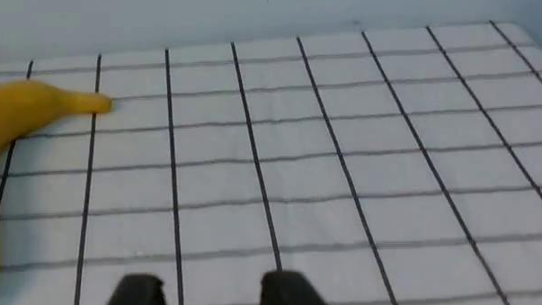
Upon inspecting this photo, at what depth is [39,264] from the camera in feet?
1.22

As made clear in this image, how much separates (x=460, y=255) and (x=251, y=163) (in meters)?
0.12

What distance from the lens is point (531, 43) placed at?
568 millimetres

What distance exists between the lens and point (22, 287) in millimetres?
360

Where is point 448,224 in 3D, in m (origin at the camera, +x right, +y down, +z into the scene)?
(0.084, 0.034, 0.406)

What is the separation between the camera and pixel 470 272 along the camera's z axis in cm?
38.0

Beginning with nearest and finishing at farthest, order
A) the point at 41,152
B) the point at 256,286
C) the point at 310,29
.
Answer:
the point at 256,286, the point at 41,152, the point at 310,29

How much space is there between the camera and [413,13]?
575mm

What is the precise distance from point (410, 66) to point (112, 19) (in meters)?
0.20

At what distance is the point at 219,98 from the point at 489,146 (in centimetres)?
15.5

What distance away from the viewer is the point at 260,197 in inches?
16.44

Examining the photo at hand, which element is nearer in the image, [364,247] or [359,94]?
[364,247]

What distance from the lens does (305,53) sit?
1.792 feet

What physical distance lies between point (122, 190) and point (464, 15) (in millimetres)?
291

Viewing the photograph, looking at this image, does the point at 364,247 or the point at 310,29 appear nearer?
the point at 364,247

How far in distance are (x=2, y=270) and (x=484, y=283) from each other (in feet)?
0.71

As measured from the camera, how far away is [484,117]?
48.7 cm

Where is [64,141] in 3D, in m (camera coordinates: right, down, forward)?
(-0.117, -0.006, 0.454)

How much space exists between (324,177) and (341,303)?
90mm

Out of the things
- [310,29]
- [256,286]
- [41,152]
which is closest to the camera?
[256,286]

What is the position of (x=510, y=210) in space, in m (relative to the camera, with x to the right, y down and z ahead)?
(0.115, 0.028, 0.417)

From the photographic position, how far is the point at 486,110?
49.3cm

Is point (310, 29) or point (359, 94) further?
point (310, 29)
